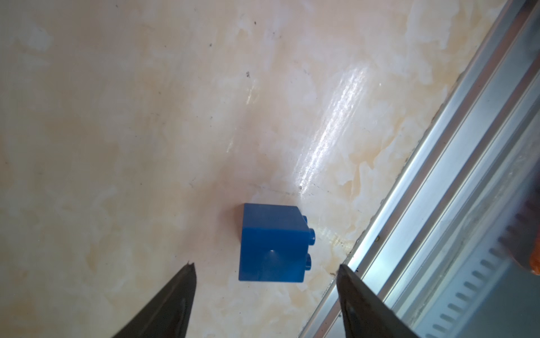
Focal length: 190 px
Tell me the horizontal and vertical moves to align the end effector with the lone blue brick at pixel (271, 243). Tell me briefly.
The move is 0.4 cm to the right and 0.5 cm up.
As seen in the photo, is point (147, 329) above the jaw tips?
No.
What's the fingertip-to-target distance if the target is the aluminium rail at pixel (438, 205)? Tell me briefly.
14.4 cm in a straight line.
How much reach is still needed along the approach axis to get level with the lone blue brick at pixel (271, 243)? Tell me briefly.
Still 1.4 cm.
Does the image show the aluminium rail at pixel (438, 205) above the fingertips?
Yes.
